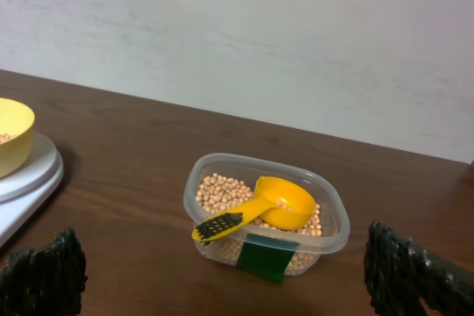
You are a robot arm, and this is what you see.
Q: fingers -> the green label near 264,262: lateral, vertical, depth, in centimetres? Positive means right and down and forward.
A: [+4, +13, +13]
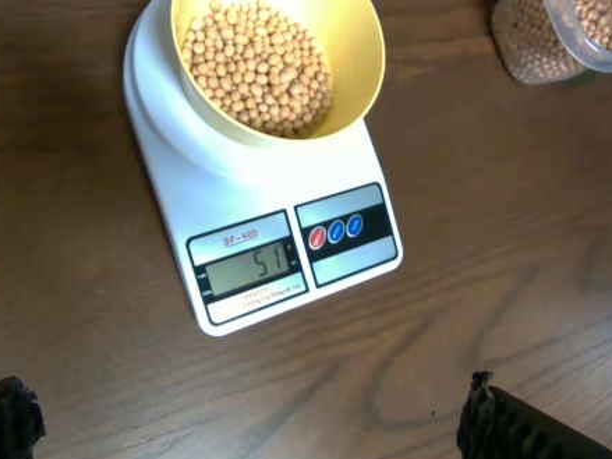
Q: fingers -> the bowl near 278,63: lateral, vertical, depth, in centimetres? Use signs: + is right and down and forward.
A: [+1, -5, +22]
